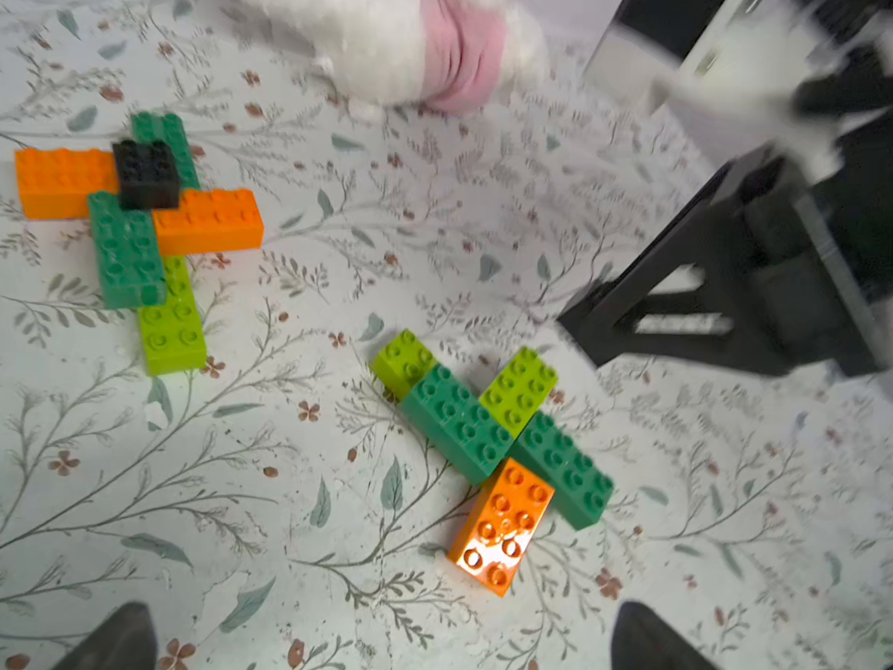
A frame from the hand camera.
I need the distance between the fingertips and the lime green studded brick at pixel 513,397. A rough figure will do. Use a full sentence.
The separation between the fingertips and the lime green studded brick at pixel 513,397 measures 25 centimeters.

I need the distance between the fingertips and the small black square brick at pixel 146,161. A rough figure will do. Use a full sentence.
The separation between the fingertips and the small black square brick at pixel 146,161 measures 28 centimeters.

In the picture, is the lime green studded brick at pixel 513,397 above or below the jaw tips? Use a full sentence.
In the picture, the lime green studded brick at pixel 513,397 is above the jaw tips.

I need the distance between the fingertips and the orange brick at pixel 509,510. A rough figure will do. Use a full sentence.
The separation between the fingertips and the orange brick at pixel 509,510 measures 21 centimeters.

